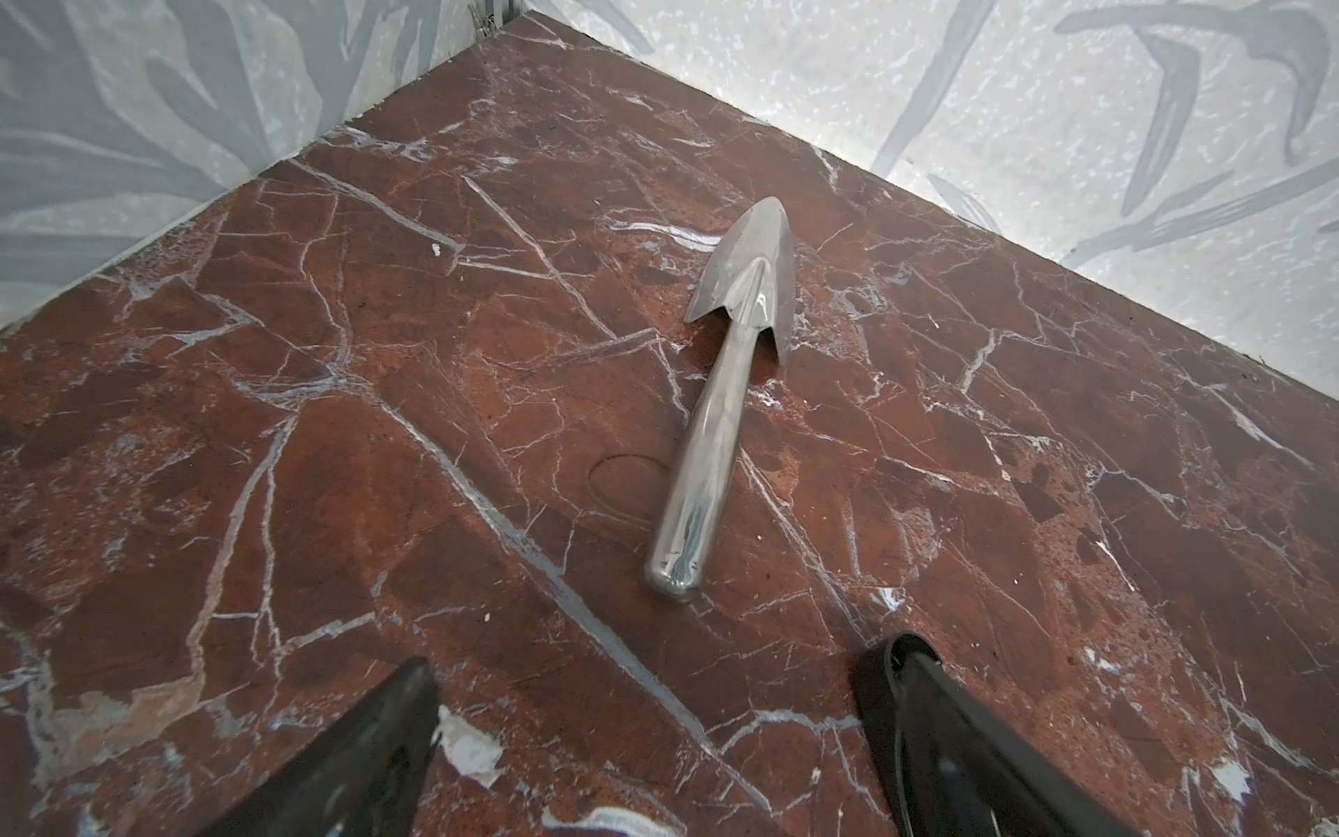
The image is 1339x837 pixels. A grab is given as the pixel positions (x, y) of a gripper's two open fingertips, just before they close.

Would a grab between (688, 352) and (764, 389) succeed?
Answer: Yes

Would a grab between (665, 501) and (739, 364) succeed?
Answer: No

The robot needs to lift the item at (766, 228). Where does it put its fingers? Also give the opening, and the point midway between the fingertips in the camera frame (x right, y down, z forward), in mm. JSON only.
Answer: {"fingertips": [[687, 349], [765, 391]], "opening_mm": 47, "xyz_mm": [32, -23, 252]}

